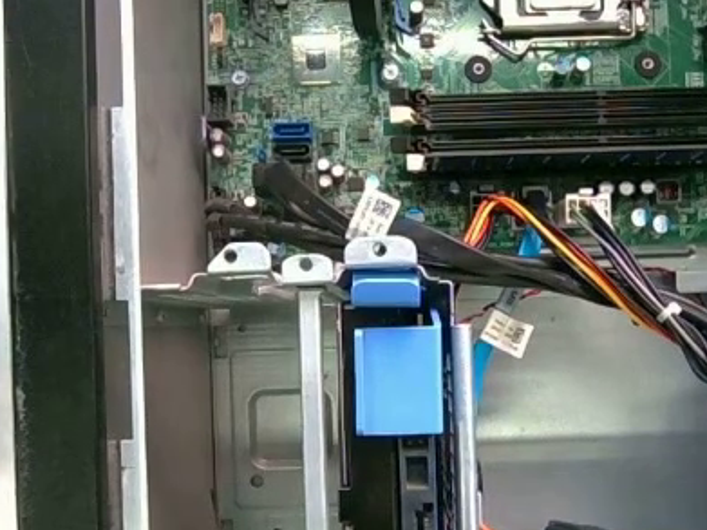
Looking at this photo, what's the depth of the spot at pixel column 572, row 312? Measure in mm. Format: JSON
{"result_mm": 324}
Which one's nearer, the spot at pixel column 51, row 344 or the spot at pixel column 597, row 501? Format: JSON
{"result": "spot at pixel column 51, row 344"}
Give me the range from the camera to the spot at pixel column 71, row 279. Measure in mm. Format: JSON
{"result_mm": 160}
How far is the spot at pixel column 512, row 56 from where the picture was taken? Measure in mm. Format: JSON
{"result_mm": 317}
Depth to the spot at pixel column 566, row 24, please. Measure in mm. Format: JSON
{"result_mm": 314}
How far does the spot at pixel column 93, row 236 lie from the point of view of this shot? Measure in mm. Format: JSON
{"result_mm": 162}
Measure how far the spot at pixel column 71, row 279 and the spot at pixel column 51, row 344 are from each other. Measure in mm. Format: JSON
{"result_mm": 15}
